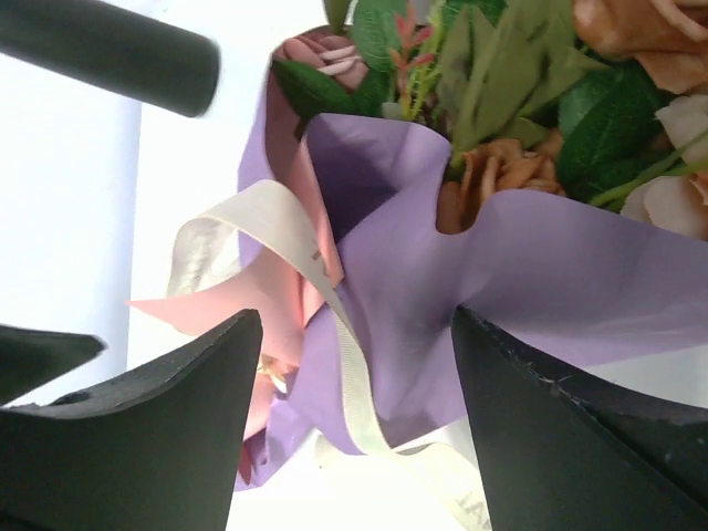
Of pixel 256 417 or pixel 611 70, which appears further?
pixel 256 417

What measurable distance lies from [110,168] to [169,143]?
0.20 meters

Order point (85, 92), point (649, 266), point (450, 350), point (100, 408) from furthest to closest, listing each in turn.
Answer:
point (85, 92) > point (450, 350) > point (649, 266) > point (100, 408)

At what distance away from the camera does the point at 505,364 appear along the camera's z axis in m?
0.10

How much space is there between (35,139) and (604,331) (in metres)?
0.85

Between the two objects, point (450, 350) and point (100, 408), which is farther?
point (450, 350)

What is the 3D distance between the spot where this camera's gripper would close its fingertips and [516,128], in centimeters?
9.7

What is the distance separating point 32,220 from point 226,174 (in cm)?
43.0

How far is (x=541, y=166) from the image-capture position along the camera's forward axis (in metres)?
0.16

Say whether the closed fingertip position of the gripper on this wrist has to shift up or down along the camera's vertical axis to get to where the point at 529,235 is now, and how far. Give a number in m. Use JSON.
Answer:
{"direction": "up", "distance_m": 0.026}

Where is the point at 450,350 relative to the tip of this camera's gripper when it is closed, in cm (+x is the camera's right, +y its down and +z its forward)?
(3.5, 1.5, 0.9)

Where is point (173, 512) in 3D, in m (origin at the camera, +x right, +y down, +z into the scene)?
(-0.035, 0.047, 0.079)

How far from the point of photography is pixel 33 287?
0.68m

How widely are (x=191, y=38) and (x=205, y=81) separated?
53 mm

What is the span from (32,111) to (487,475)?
0.86 metres

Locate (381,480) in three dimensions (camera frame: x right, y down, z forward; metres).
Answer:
(0.014, 0.136, 0.268)

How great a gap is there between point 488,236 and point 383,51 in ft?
0.44

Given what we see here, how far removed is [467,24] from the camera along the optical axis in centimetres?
17.5

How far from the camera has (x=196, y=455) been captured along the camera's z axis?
0.291 ft

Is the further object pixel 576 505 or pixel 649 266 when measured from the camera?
pixel 649 266

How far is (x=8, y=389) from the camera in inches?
10.56

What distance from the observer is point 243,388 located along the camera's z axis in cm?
12.4

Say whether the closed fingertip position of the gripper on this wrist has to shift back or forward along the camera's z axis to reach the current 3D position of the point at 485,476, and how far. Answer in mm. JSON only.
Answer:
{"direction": "back", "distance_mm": 39}

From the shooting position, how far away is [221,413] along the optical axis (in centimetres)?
10.5

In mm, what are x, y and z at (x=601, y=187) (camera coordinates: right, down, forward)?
(93, -30, 162)

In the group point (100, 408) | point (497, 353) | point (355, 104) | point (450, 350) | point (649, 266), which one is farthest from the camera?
point (355, 104)

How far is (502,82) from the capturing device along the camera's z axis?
0.16 metres
